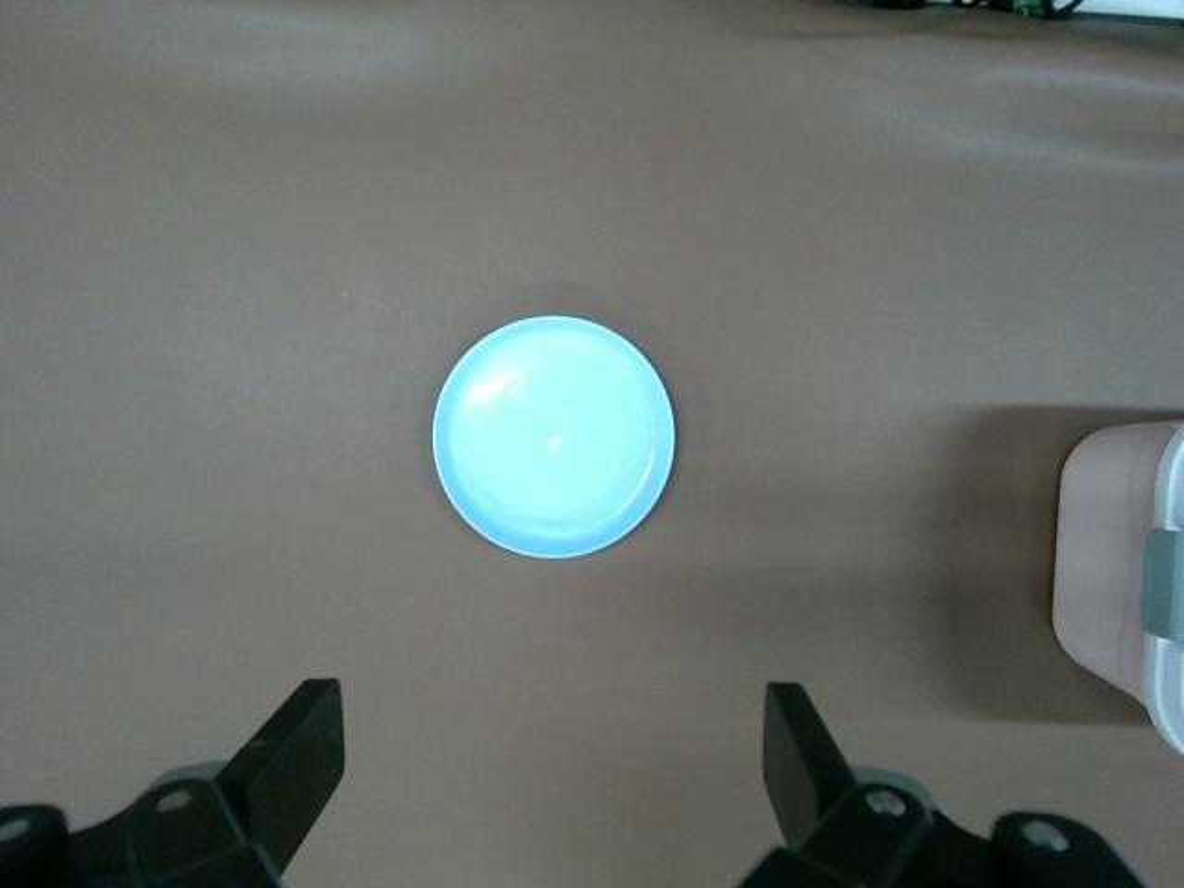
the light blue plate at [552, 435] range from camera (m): 0.56
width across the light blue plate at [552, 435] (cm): 19
